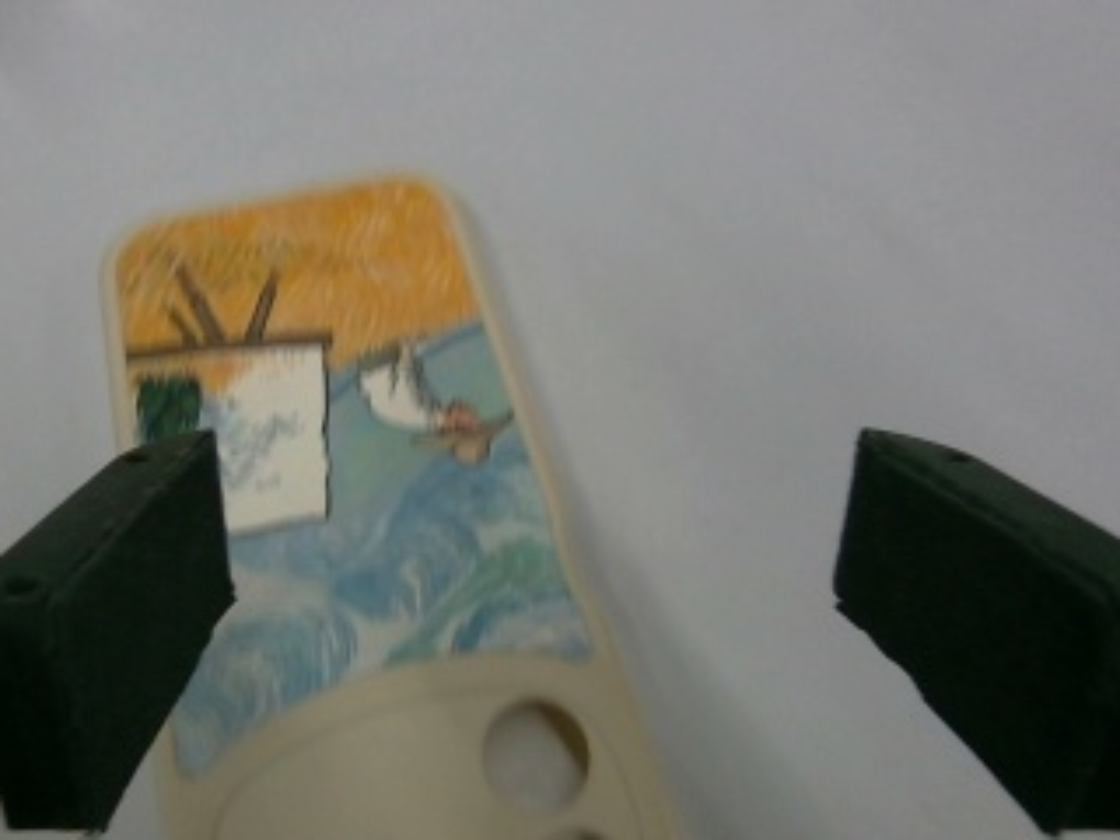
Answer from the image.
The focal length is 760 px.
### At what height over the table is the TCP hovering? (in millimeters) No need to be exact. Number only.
48

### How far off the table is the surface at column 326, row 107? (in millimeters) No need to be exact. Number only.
0

